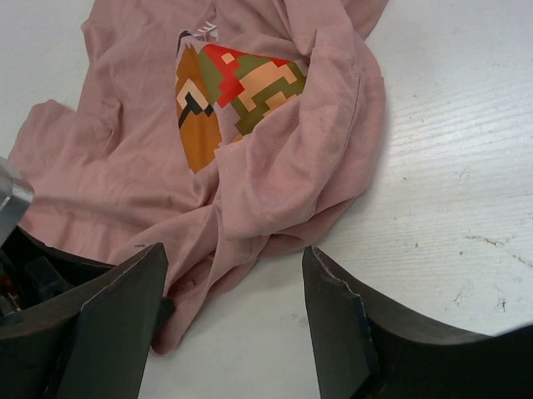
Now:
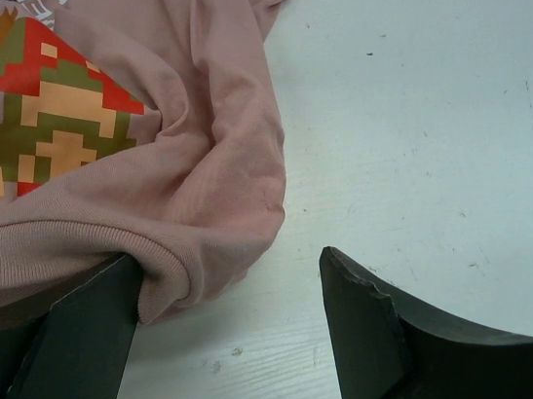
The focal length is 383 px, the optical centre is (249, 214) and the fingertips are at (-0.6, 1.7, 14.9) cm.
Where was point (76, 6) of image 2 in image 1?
[223, 27]
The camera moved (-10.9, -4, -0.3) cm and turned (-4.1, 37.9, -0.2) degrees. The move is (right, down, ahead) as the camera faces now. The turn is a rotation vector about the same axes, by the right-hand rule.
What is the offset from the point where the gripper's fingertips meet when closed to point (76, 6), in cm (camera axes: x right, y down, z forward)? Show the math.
In image 1: (223, 27)
Lens distortion: small
Without the rotation = (223, 27) rotated by (4.1, -37.9, 0.2) degrees = (-102, -83)
Disparity in x = -102 - 76 = -178 px
Pixels from centre = -102 - 249 = -351 px
Depth = (focal length · move right - pixels from centre · move ahead) / disparity = (383 · (-10.9) - (-351) · (-0.3)) / (-178) = (-4174.7 - 105.3) / (-178) = -4280 / (-178) = 24.0 cm
Right of the camera ≈ -11.0 cm
Down from the camera ≈ -13.2 cm
From the fingertips = (right, down, depth) - fingertips = (-11.0, -13.2, 24.0) - (-0.6, 1.7, 14.9) = (-10.4, -14.9, 9.1) cm
Between the fingers? no
